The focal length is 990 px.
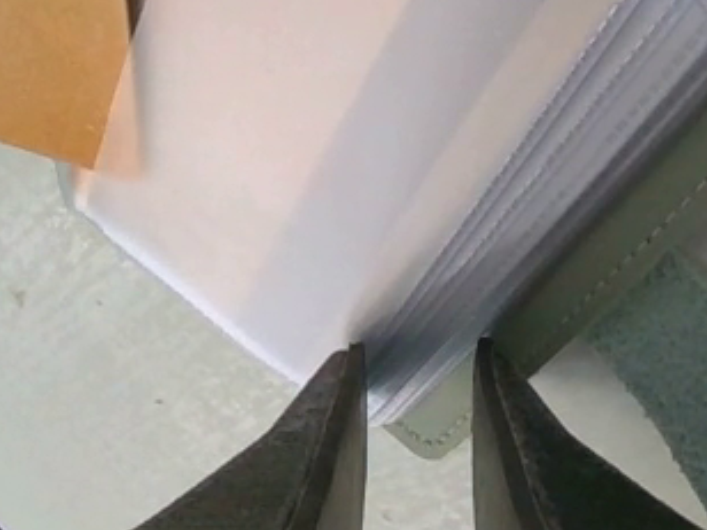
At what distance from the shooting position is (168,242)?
15.6cm

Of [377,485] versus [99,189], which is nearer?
[99,189]

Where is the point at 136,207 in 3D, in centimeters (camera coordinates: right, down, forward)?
(-3.3, -0.9, 15.5)

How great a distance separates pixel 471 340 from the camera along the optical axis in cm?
14.1

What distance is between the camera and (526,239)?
12.2 centimetres

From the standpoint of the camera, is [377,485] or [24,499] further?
[24,499]

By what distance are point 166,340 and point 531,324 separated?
0.083m

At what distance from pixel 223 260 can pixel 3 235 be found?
7.0cm

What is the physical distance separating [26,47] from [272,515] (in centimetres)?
8.4

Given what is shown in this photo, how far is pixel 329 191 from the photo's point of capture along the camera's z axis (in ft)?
0.435

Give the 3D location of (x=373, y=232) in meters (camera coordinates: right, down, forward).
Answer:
(0.003, -0.004, 0.132)

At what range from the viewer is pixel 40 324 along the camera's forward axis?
0.212 meters

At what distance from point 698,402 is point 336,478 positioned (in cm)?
5.5

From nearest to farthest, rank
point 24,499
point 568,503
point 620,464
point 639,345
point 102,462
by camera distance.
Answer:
1. point 568,503
2. point 639,345
3. point 620,464
4. point 102,462
5. point 24,499

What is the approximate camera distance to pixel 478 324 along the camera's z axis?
13.7cm

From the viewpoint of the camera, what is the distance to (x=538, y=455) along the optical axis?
0.326ft

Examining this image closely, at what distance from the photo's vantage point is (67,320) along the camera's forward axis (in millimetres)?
206

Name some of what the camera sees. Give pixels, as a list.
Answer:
- clear sleeves (412,3)
